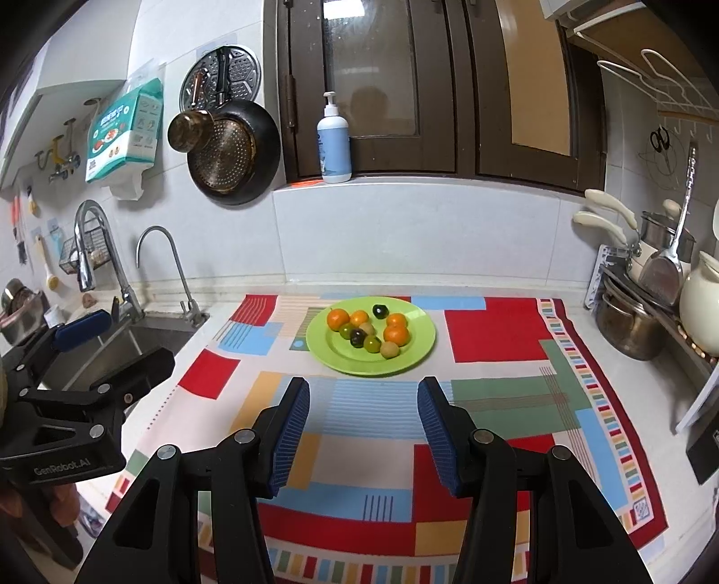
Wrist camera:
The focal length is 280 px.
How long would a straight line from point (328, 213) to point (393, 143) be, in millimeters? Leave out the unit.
196
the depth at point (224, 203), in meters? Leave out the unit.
0.504
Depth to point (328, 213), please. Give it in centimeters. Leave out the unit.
51.1
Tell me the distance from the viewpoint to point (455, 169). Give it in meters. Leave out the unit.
0.498
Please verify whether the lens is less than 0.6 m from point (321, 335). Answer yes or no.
Yes.
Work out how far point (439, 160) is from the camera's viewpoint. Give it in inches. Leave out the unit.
19.2
